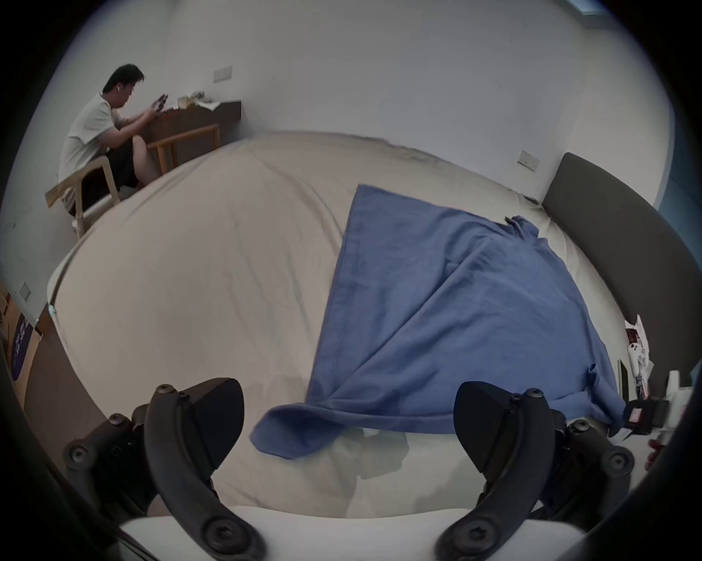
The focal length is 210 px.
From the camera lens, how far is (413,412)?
0.16 m

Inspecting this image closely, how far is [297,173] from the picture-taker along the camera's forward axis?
19.75 inches

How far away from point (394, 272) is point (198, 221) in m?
0.36

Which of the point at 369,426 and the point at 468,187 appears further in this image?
the point at 468,187

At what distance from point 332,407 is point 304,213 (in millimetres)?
312

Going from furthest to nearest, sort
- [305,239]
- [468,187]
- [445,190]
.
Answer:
[468,187] > [445,190] > [305,239]

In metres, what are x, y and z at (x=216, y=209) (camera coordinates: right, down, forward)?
(-0.266, -0.143, 0.342)

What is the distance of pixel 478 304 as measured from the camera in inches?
10.41

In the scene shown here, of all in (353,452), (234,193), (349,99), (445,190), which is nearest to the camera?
(353,452)

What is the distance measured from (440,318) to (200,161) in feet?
3.01

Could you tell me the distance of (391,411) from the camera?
0.531 ft

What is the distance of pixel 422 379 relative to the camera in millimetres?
185

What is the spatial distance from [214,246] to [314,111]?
1.26 m

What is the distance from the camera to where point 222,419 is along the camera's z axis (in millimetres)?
62

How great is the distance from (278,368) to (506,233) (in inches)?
23.68

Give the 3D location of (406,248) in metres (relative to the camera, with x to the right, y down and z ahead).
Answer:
(0.088, -0.054, 0.326)

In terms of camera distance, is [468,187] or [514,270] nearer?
[514,270]

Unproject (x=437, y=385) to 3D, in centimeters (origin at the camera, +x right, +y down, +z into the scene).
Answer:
(8.6, 10.5, 18.1)

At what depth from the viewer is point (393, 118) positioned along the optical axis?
98.0 centimetres

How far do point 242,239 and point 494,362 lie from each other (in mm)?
387

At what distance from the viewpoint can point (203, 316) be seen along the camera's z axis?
195mm

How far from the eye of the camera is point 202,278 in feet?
0.75

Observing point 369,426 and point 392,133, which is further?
point 392,133
